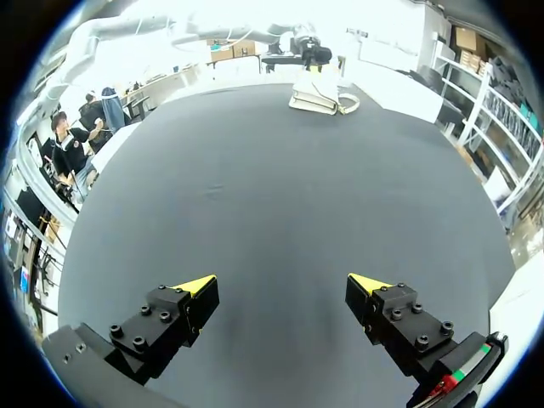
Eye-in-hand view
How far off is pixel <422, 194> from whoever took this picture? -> About 280mm from the camera.
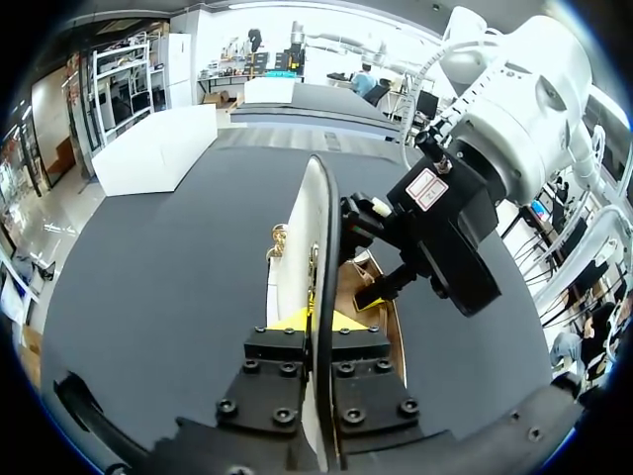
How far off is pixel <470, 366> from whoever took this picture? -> About 245mm from the camera.
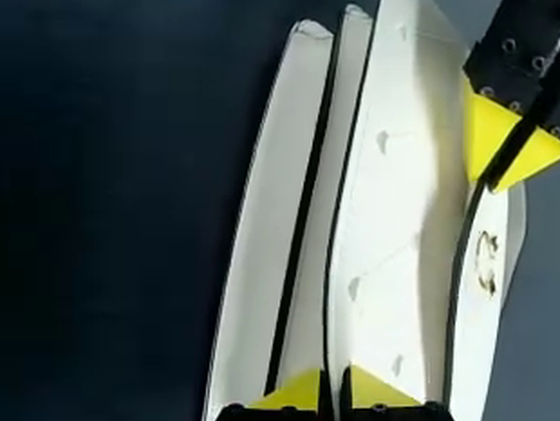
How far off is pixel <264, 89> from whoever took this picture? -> About 163mm from the camera.
